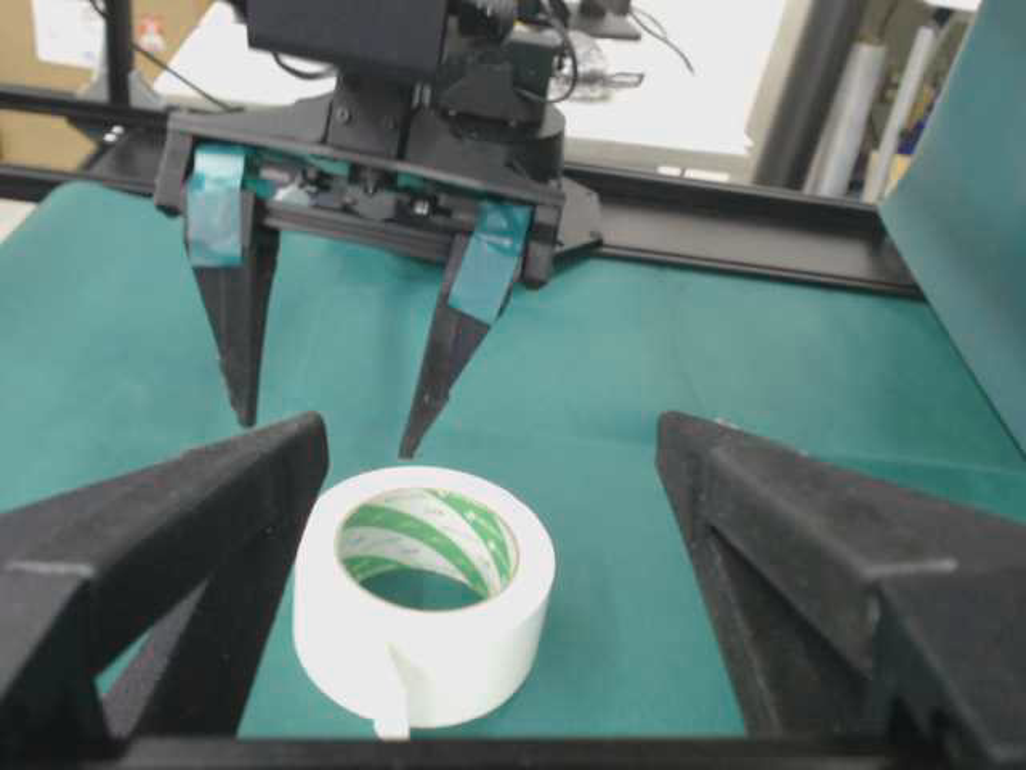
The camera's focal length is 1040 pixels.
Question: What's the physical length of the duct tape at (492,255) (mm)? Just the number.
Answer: 38

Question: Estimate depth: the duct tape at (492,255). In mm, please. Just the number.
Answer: 338

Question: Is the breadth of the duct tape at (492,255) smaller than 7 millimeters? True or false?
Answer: false

